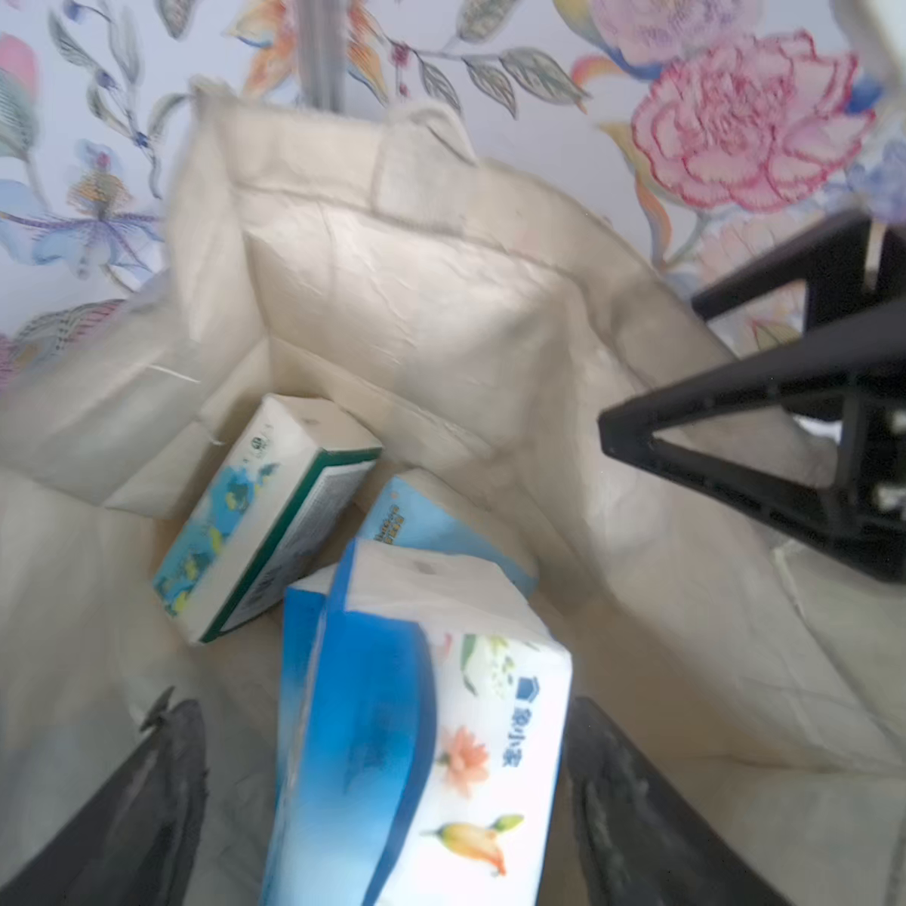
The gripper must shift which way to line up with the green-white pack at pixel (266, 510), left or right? left
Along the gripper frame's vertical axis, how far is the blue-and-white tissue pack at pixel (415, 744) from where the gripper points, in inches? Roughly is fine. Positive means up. -1
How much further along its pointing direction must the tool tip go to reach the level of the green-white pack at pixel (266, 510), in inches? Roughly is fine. 7
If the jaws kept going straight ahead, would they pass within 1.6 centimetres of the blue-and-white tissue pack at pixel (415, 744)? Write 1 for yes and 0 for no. 0
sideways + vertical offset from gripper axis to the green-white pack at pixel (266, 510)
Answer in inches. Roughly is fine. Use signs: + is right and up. [-3, -3]
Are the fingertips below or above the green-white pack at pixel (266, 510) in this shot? below
